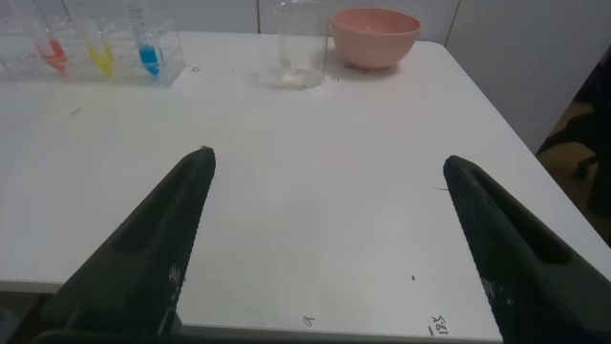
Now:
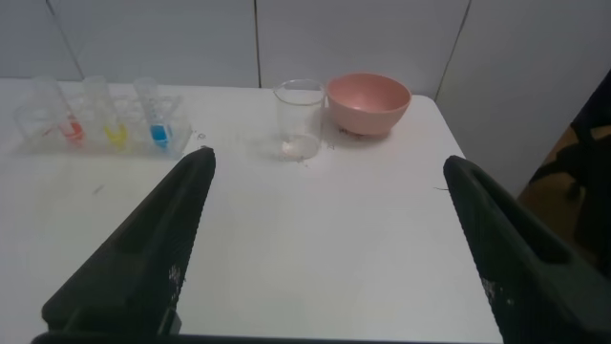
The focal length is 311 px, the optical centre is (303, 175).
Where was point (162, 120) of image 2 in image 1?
[152, 39]
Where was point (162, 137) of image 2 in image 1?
[153, 60]
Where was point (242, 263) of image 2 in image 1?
[237, 173]
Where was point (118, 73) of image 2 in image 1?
[109, 14]
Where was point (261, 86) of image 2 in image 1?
[260, 32]
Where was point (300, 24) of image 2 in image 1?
out of view
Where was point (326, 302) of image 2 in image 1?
[332, 209]
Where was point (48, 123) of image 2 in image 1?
[29, 55]
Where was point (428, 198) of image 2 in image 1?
[442, 122]
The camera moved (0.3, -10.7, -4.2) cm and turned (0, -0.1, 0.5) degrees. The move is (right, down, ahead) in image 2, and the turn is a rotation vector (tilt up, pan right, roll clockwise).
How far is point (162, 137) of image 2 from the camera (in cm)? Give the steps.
Same point in image 1: (153, 60)
Lens distortion: small
With the camera's turn undone = (153, 60) rotated by (0, 0.1, -0.5) degrees = (153, 61)
Disparity in y = 61 - 137 = -76 px
Pixels from centre = 61 - 175 = -114 px
Depth = (focal length * move down - pixels from centre * move ahead) / disparity = (311 * (-10.7) - (-114) * (-4.2)) / (-76) = (-3327.7 - 478.8) / (-76) = -3806.5 / (-76) = 50.1 cm
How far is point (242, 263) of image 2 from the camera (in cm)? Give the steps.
Same point in image 1: (237, 173)
Lens distortion: small
With the camera's turn undone = (237, 173) rotated by (0, 0.1, -0.5) degrees = (238, 174)
Disparity in y = 174 - 263 = -89 px
Pixels from centre = 174 - 175 = -1 px
Depth = (focal length * move down - pixels from centre * move ahead) / disparity = (311 * (-10.7) - (-1) * (-4.2)) / (-89) = (-3327.7 - 4.2) / (-89) = -3331.9 / (-89) = 37.4 cm
